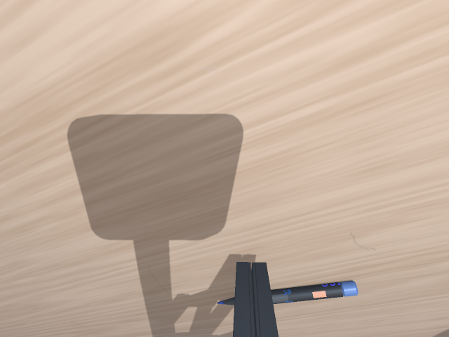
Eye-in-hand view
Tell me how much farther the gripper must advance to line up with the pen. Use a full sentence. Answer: The along-axis distance from the fingertips to the pen works out to 0.3 in.
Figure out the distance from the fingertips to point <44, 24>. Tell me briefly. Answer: Distance from the fingertips to point <44, 24>: 4.8 in.
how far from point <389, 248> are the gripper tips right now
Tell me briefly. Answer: The distance separating point <389, 248> from the fingertips is 2.9 in.
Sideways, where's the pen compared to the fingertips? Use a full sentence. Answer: The horizontal offset in the image from the tool tip to the pen is 1.5 in right.
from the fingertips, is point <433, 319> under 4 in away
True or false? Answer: False.
